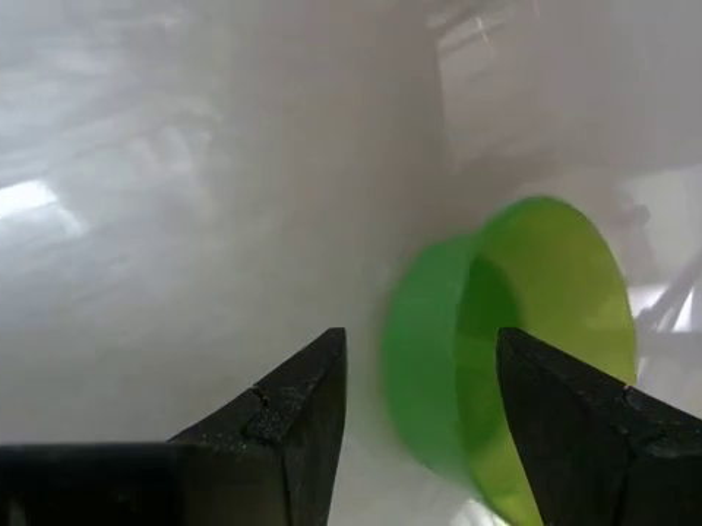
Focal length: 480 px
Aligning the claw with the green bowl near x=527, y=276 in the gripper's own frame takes 6 cm right and 2 cm down.
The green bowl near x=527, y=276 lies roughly 12 cm from the fingertips.
